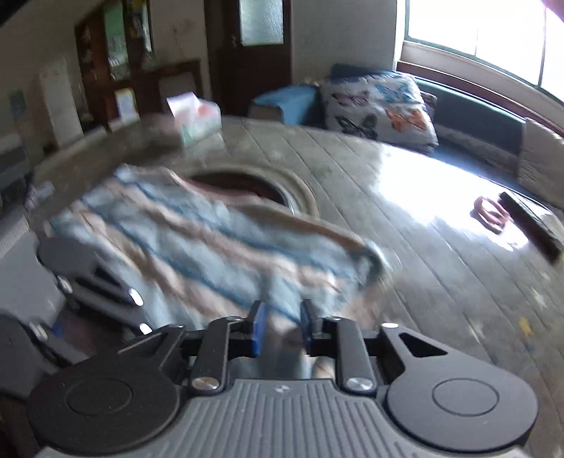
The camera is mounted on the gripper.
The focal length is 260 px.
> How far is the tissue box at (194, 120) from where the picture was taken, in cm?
46.3 centimeters.
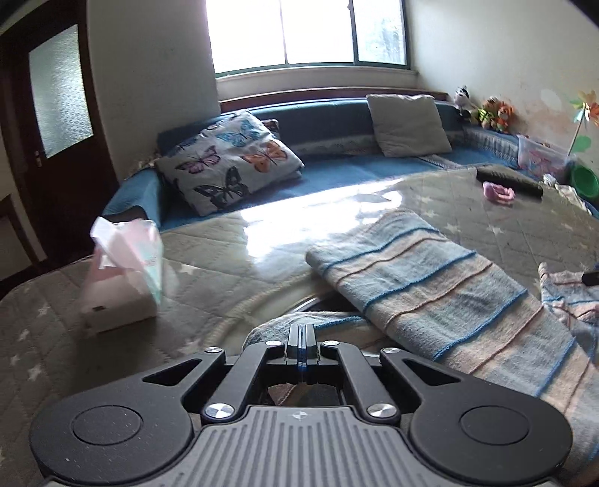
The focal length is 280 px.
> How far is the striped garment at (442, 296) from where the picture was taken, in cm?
19.2 centimeters.
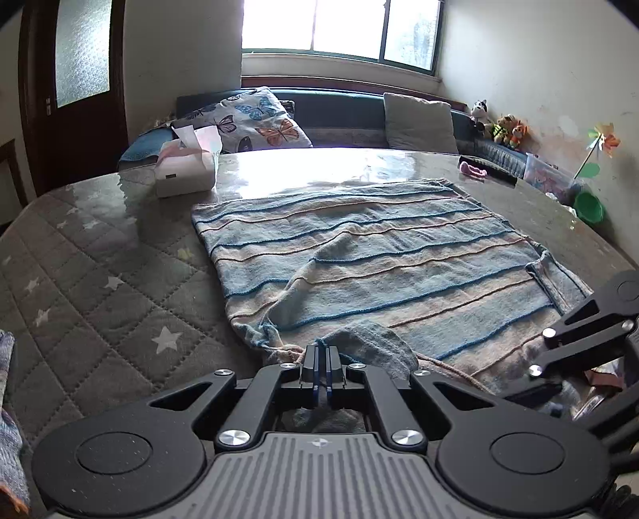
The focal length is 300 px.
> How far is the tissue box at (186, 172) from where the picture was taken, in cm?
35.4 centimeters.
